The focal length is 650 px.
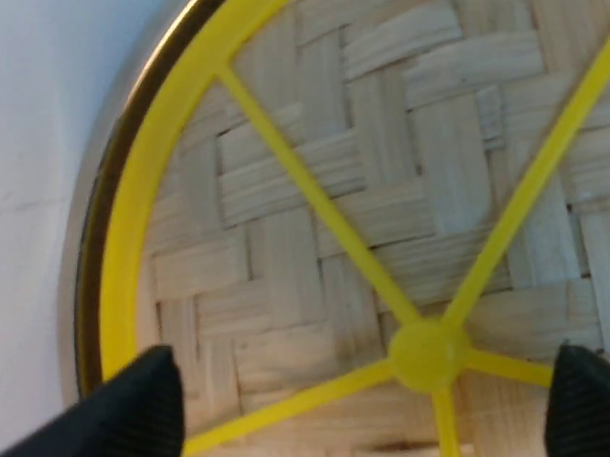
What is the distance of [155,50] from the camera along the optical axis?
205 millimetres

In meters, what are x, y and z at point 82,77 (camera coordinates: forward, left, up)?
(0.197, 0.065, 0.044)

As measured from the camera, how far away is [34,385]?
0.659 ft

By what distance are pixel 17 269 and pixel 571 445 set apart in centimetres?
15.2

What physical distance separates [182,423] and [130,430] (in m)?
0.03

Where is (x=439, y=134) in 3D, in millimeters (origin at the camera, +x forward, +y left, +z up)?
(156, -33, 23)

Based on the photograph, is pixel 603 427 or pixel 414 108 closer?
pixel 603 427

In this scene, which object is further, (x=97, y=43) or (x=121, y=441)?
(x=97, y=43)

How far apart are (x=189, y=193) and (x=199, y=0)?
5.8 centimetres

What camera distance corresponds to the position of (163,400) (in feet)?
0.36

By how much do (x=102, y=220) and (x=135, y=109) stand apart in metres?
0.04

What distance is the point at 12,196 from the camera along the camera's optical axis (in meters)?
0.18

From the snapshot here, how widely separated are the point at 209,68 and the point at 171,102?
0.054 ft

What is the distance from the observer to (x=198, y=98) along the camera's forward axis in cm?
19.2

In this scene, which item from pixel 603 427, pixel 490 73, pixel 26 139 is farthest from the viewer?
pixel 26 139

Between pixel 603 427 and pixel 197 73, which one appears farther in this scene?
pixel 197 73

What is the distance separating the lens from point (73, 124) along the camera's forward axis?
19.7 cm

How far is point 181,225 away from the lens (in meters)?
0.19

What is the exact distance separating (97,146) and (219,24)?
53 millimetres

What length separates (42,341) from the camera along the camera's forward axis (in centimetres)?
20.1

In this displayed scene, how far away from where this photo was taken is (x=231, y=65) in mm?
188

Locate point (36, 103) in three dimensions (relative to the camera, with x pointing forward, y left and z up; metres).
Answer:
(0.184, 0.073, 0.034)

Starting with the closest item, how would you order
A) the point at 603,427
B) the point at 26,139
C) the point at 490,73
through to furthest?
the point at 603,427 < the point at 490,73 < the point at 26,139
